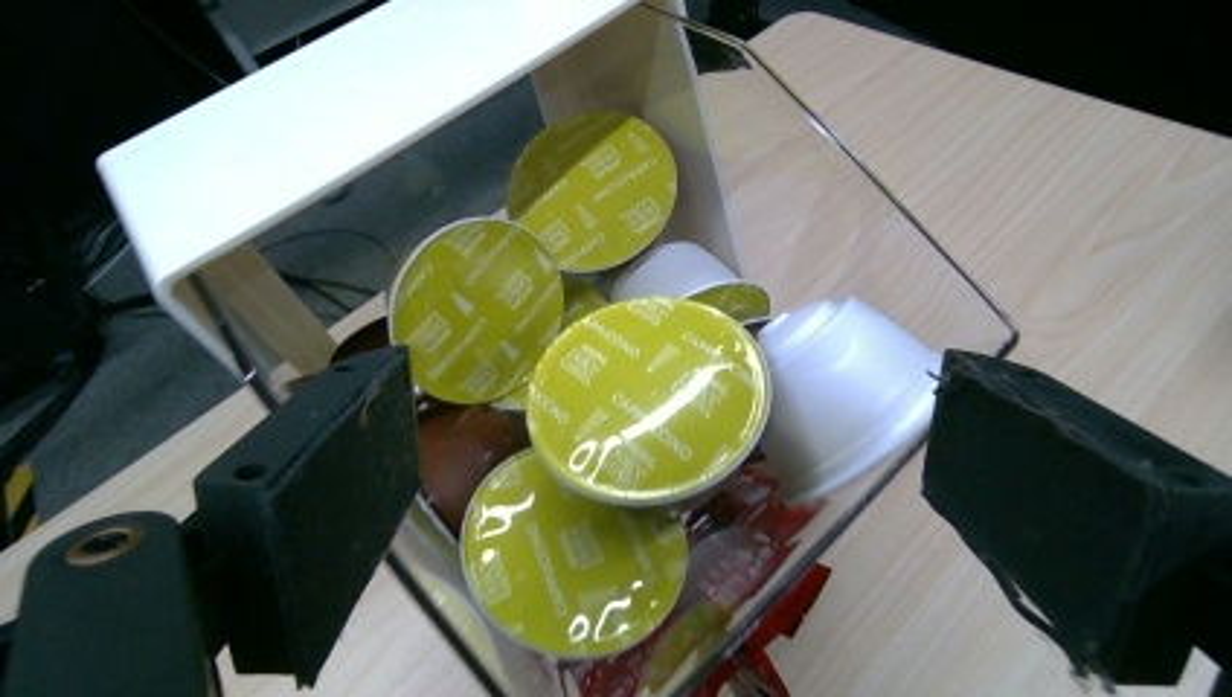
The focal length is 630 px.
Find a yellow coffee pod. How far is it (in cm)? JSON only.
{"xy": [649, 410], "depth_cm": 13.2}
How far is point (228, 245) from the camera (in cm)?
12.2
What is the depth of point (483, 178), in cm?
17.8
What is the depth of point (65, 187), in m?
1.724
